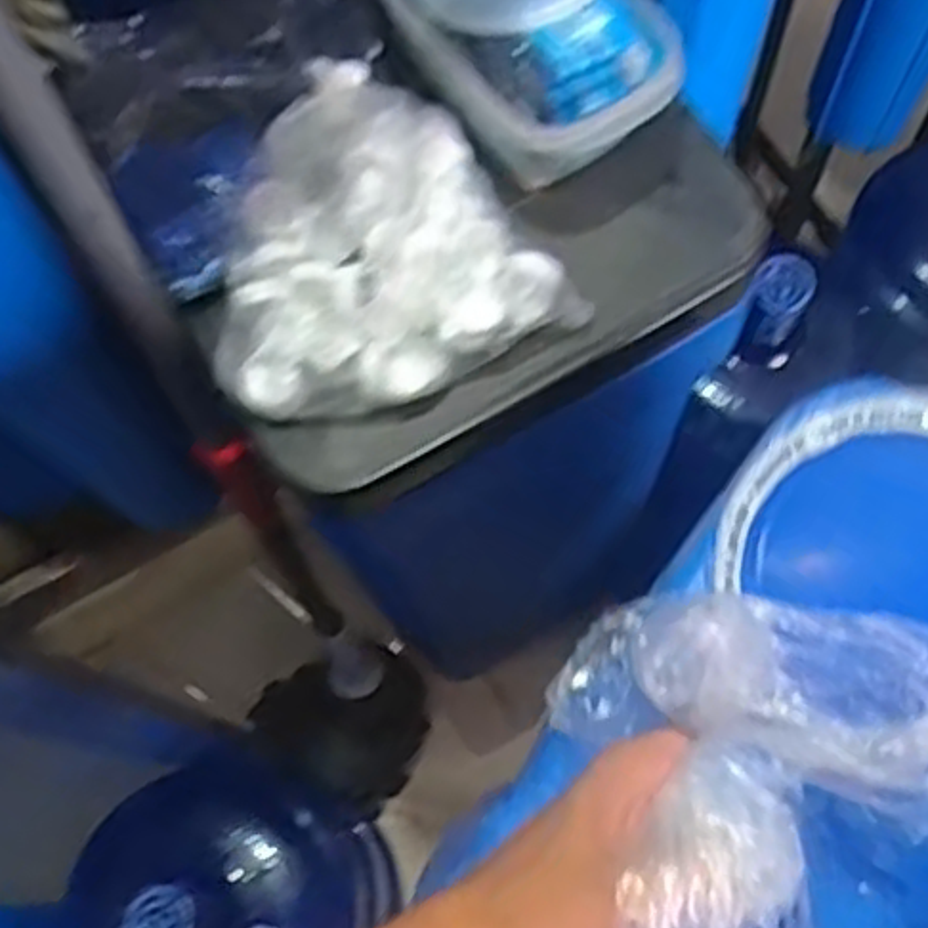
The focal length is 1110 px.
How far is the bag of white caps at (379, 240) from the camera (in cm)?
60.5
